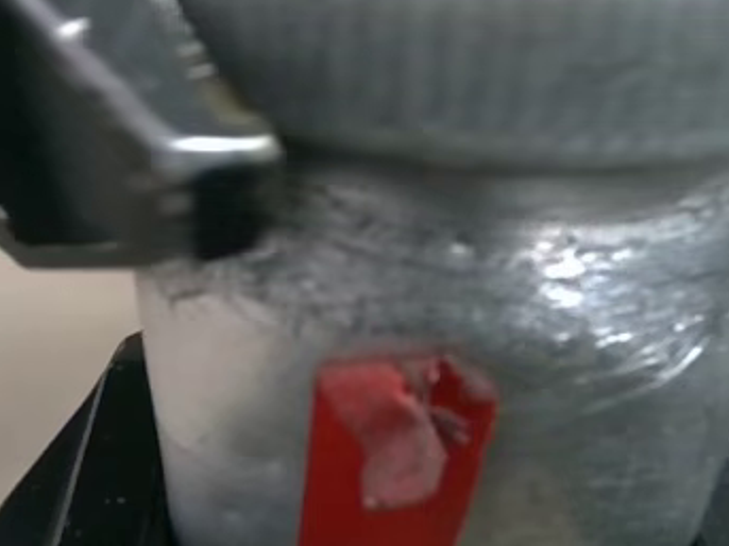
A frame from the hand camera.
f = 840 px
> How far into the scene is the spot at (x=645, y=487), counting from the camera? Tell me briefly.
Roughly 2.2 in.
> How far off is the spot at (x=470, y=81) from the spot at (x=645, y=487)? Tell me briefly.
1.1 in or so.
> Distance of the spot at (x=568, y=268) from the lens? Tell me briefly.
Around 2.1 in.
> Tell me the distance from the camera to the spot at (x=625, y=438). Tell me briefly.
Estimated at 2.2 in.
